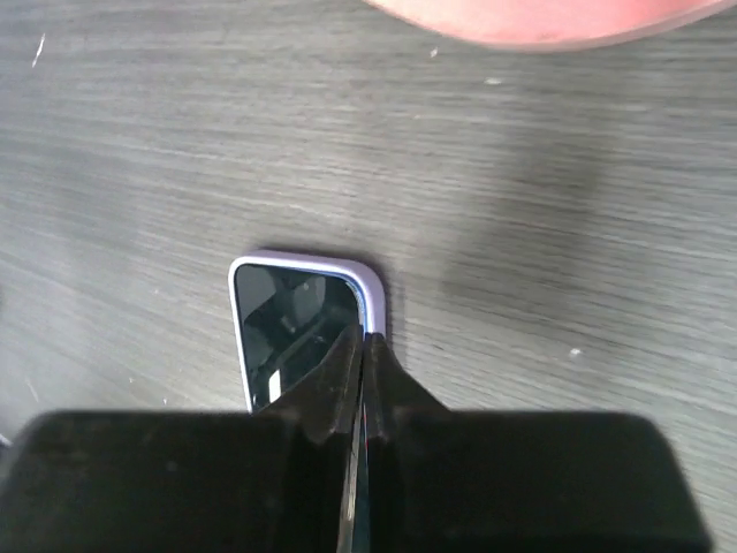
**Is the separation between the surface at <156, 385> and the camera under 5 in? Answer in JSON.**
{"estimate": false}

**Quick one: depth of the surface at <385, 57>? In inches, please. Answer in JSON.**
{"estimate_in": 5.9}

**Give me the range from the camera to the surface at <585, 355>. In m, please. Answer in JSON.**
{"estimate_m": 0.148}

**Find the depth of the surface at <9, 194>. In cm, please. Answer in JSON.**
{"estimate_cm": 30.9}

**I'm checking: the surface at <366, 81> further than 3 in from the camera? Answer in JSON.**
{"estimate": true}

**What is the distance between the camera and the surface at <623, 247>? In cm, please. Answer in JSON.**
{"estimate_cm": 13.3}

